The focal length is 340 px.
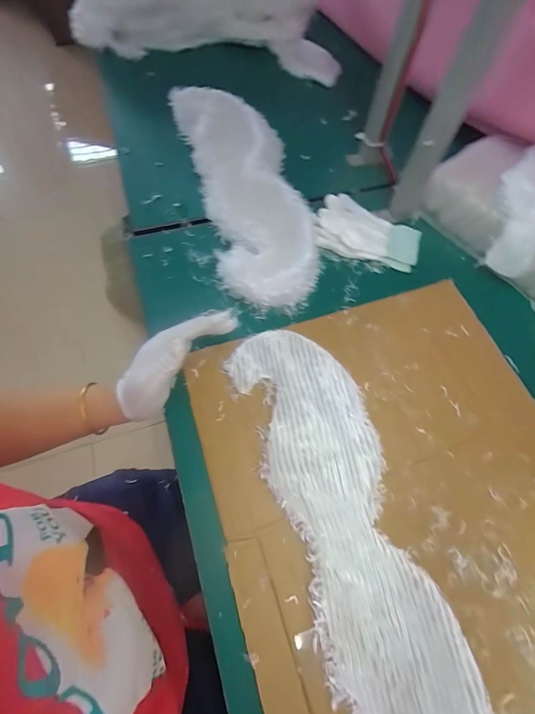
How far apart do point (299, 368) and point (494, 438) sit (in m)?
0.244

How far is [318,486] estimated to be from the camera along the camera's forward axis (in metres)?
0.367

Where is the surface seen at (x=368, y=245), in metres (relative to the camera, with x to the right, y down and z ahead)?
(0.149, -0.165, 0.490)

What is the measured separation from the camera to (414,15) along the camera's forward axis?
1.350ft

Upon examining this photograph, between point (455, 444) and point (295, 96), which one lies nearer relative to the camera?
point (455, 444)

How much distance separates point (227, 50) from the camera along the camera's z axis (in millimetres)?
735

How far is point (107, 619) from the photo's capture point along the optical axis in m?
0.267

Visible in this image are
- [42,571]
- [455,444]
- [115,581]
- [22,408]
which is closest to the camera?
[42,571]

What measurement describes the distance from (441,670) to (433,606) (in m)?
0.046

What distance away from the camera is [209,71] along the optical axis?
759 mm

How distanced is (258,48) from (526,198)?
0.661 meters

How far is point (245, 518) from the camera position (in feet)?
1.174

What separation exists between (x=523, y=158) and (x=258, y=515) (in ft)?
1.965

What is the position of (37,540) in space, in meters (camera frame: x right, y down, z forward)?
(-0.172, 0.136, 0.261)

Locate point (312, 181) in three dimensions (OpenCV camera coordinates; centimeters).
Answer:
(8.3, -32.0, 59.9)

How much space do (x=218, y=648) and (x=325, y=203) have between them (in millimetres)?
547

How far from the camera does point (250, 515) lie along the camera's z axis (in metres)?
0.359

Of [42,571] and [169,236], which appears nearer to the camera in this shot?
[42,571]

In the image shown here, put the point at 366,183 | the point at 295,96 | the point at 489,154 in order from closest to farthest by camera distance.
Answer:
1. the point at 489,154
2. the point at 366,183
3. the point at 295,96

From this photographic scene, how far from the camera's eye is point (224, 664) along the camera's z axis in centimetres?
31.4

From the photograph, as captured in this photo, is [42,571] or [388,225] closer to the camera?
[42,571]

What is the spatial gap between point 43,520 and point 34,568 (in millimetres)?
33

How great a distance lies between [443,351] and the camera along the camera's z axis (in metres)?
0.442
